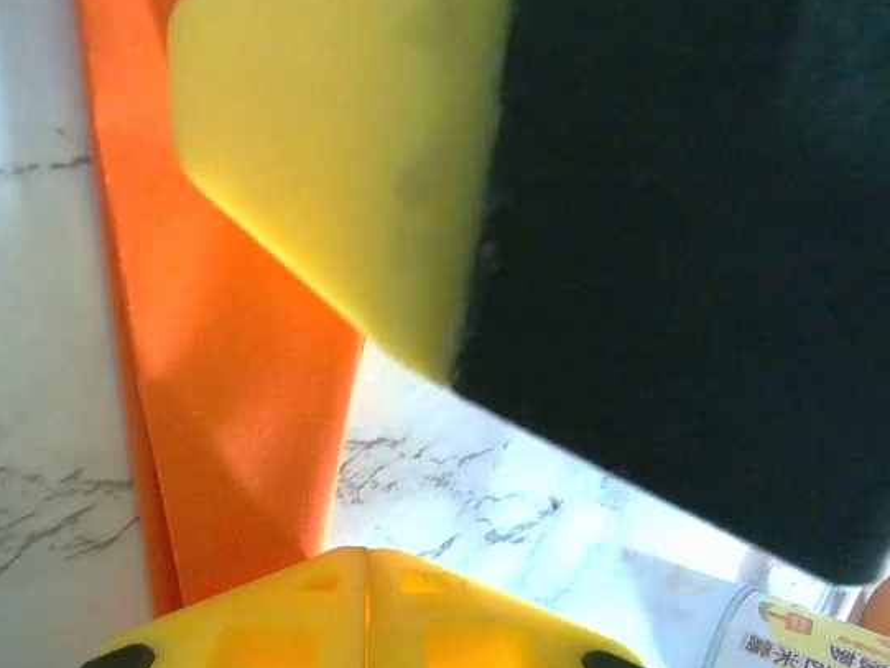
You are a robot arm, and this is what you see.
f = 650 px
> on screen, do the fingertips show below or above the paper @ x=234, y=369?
Below.
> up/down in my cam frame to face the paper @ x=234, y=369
Up.
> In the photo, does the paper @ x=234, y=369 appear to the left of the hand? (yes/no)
Yes.
